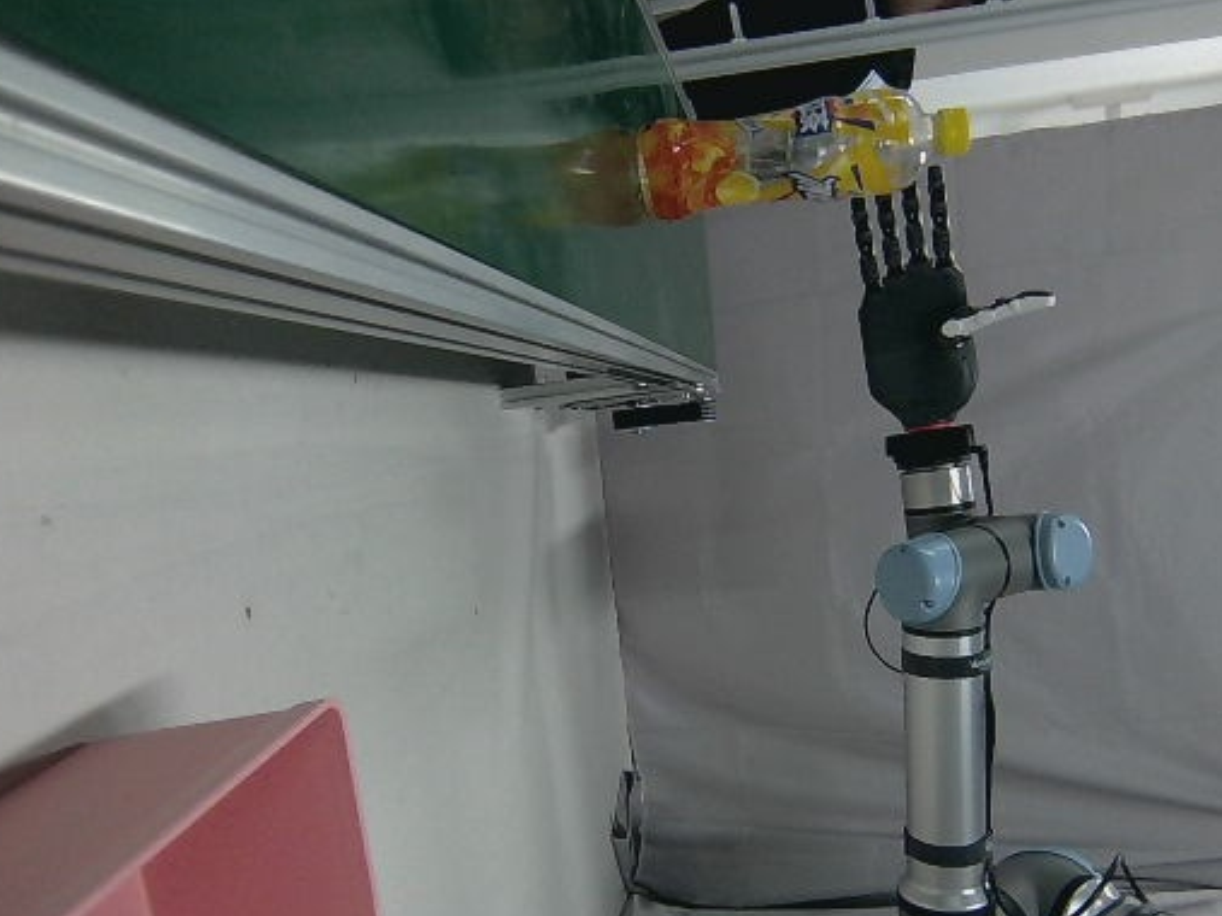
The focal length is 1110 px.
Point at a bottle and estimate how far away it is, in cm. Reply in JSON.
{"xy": [859, 145], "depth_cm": 82.9}
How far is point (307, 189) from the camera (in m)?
0.24
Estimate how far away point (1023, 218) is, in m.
1.40
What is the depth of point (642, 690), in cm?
156.9
